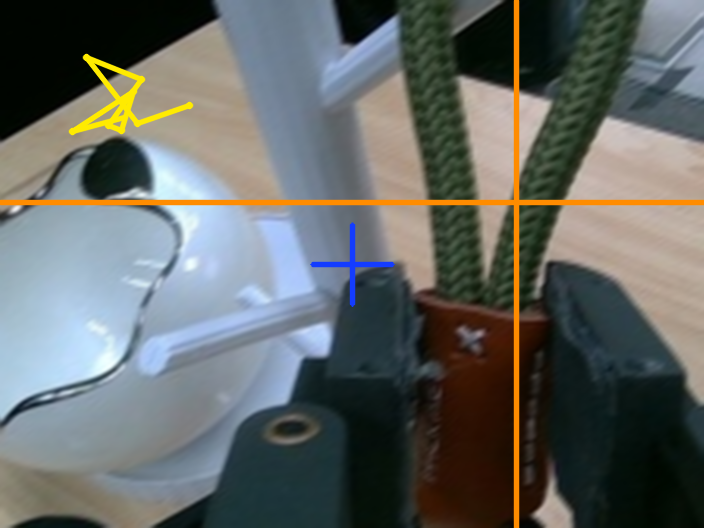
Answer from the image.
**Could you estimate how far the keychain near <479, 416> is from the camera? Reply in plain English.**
The distance between the lens and the keychain near <479, 416> is 3.6 inches.

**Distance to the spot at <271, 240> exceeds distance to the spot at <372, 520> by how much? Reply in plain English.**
Compared with the spot at <372, 520>, the spot at <271, 240> is farther from the lens by 12.3 inches.

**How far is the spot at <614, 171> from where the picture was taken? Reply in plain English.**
The estimated depth of the spot at <614, 171> from the camera is 15.2 inches.

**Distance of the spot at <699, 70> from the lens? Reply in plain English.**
Measured from the camera, the spot at <699, 70> is 62.7 inches away.

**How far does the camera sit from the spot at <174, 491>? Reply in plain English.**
The spot at <174, 491> appears at a camera distance of 11.3 inches.

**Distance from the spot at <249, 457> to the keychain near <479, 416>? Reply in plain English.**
The straight-line distance between the keychain near <479, 416> and the spot at <249, 457> is 1.5 inches.

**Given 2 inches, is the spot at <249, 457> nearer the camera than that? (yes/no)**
no

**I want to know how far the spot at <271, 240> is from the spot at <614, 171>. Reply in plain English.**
The straight-line distance between the spot at <271, 240> and the spot at <614, 171> is 7.9 inches.

